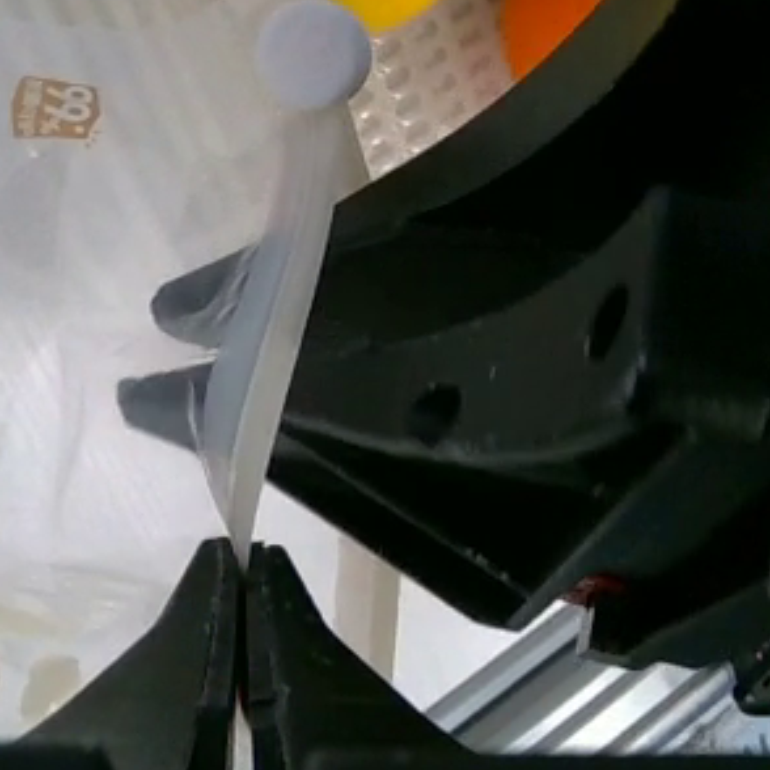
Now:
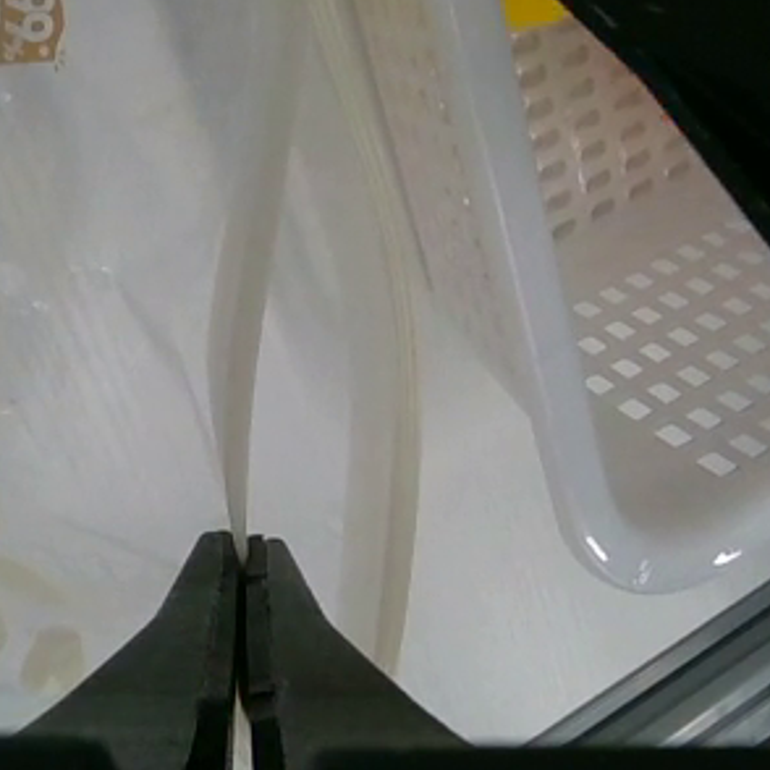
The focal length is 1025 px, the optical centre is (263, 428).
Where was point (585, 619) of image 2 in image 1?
hidden
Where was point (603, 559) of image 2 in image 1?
hidden
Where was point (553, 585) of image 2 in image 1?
hidden
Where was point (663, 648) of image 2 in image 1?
hidden
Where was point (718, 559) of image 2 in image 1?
hidden
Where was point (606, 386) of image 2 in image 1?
hidden
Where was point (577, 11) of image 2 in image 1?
moved
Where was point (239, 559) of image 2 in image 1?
on the gripper
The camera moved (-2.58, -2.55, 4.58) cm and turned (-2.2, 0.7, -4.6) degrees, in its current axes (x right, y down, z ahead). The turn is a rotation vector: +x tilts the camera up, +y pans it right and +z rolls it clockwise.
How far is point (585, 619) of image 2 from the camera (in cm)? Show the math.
Match in image 1: hidden, so can't triangulate
Depth by eye ≈ 37.9 cm
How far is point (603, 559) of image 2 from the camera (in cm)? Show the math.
Match in image 1: hidden, so can't triangulate
Depth by eye ≈ 22.2 cm
